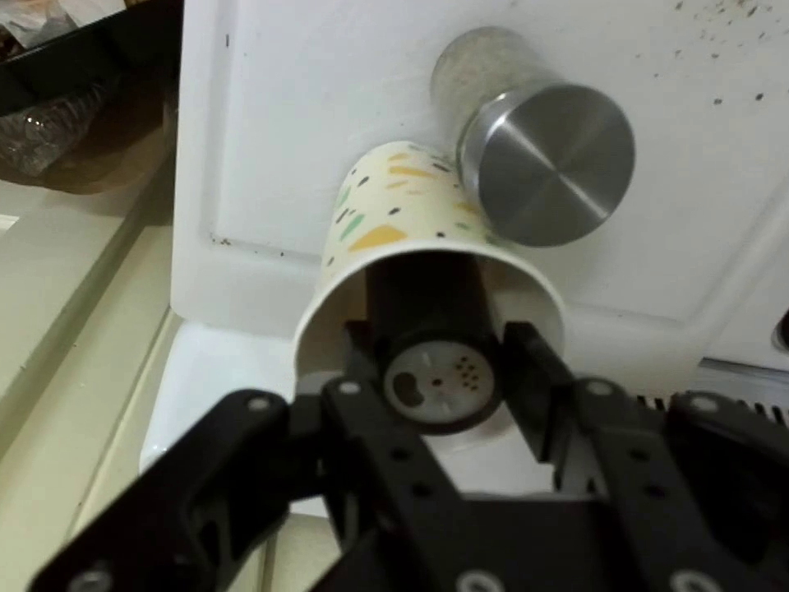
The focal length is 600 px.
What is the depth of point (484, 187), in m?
0.164
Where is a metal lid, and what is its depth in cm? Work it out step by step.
Position in the image: (556, 165)
Edge pixels: (476, 198), (628, 122)
Apparent size = √((628 - 476)² + (198 - 122)²) = 170 px
Real size ≈ 4.3 cm
Distance from the camera = focal length × real size / apparent size = 600 × 4.3 / 170 = 15.2 cm
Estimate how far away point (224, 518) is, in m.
0.101
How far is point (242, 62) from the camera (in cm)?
24.6
